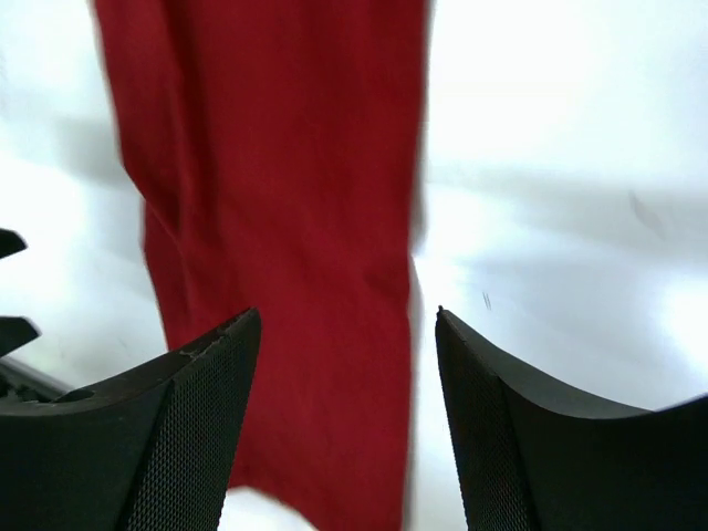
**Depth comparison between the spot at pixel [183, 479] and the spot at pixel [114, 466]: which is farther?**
spot at pixel [183, 479]

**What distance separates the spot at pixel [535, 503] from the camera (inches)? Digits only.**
2.6

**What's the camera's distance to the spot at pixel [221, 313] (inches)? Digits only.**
11.2

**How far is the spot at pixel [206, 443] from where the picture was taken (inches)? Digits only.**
3.9

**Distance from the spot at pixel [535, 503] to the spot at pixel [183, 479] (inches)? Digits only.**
2.6

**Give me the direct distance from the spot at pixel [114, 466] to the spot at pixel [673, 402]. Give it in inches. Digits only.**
8.3

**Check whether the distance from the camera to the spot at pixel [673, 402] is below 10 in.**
yes

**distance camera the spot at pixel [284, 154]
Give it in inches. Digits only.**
8.7

